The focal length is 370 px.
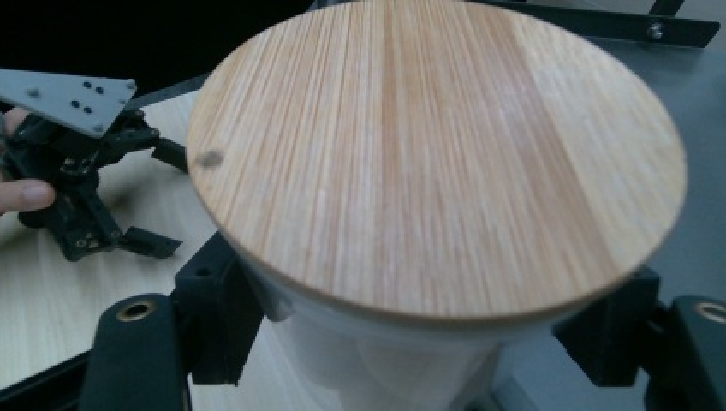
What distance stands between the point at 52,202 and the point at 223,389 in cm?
18.6

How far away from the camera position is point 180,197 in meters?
0.361

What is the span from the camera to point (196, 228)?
0.338 meters

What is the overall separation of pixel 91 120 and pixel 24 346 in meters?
0.174

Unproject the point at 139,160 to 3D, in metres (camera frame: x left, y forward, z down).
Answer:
(0.239, 0.396, -0.049)

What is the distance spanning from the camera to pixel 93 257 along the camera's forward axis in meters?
0.320

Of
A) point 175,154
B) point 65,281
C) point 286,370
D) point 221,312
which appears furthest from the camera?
point 175,154

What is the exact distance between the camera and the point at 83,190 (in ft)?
0.929

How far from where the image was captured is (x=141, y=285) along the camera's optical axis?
0.303 m

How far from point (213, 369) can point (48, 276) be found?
33.2 cm

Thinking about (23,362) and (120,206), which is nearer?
(23,362)

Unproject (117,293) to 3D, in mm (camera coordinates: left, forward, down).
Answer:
(198, 298, 71)

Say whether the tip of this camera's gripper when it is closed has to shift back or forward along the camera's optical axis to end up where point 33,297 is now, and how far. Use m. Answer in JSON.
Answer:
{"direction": "forward", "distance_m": 0.186}

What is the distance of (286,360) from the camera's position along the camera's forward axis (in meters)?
0.263

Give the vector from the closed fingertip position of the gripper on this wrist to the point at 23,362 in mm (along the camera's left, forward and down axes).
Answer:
(253, 154, 106)

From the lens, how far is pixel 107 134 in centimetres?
29.8

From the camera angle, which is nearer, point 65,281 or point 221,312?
point 221,312

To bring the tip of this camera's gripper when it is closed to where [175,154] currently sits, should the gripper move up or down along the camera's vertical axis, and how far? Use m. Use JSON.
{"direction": "up", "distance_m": 0.056}

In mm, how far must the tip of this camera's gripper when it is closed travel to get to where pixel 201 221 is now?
279

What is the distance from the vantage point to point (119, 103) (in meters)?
0.295

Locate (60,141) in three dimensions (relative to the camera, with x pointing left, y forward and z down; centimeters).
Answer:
(22.6, 27.7, -4.8)

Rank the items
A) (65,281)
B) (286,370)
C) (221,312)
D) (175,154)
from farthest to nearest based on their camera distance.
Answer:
(175,154) > (65,281) > (286,370) > (221,312)

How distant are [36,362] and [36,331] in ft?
0.085

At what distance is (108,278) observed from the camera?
0.307 meters

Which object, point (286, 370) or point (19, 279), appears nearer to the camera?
point (286, 370)

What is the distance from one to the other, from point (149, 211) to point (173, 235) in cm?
4.3

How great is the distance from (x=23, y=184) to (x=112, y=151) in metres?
0.063
